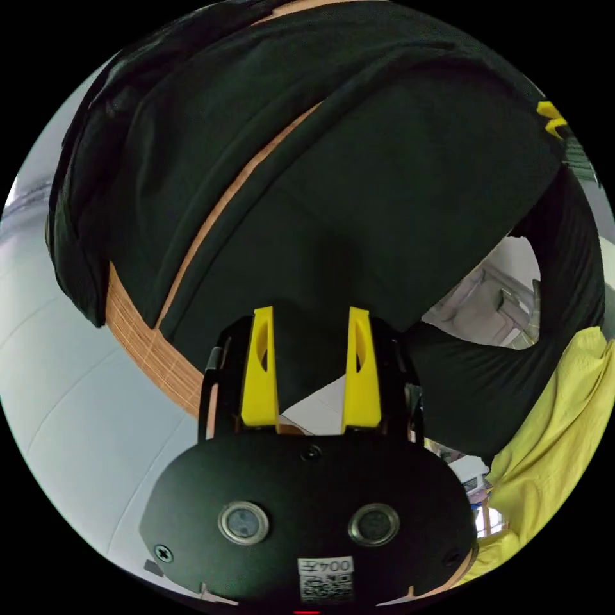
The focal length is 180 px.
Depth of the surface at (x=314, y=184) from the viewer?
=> 20.4 cm.
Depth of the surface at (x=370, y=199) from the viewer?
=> 20.2 cm.
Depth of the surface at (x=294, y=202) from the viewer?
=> 21.8 cm.
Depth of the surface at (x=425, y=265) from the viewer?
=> 22.3 cm.
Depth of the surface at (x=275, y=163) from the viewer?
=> 19.3 cm.
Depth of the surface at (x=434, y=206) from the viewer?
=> 18.5 cm.
